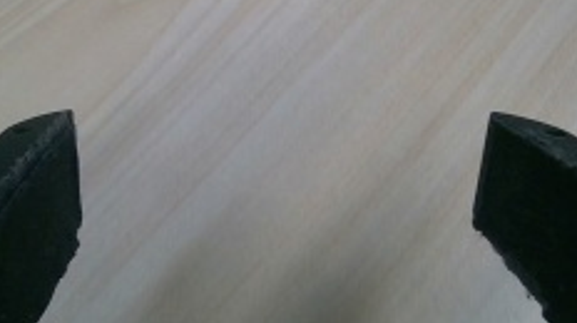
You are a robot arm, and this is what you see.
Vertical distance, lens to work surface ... 13.6 cm
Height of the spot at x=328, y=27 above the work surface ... 0.0 cm
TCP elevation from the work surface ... 3.2 cm
